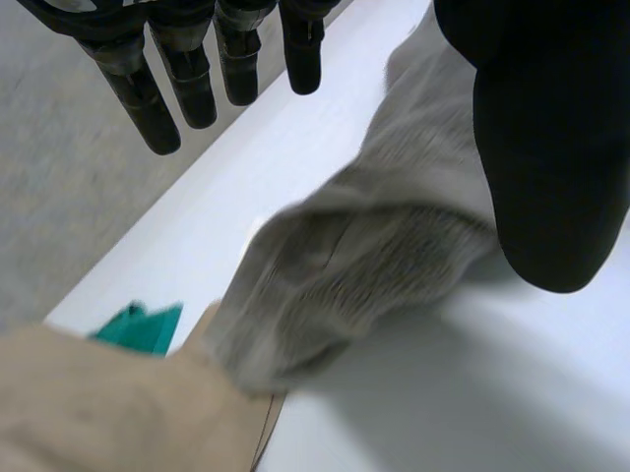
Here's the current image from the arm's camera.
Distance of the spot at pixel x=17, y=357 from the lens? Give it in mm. approximately 336 millimeters
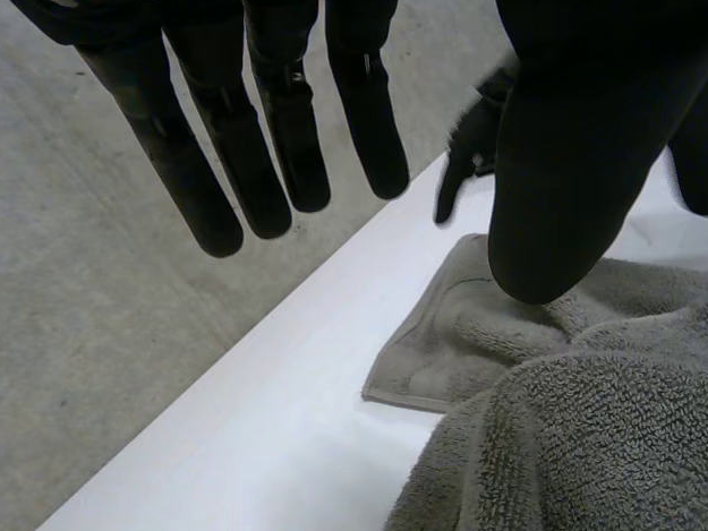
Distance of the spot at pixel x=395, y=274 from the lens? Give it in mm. approximately 581 millimeters
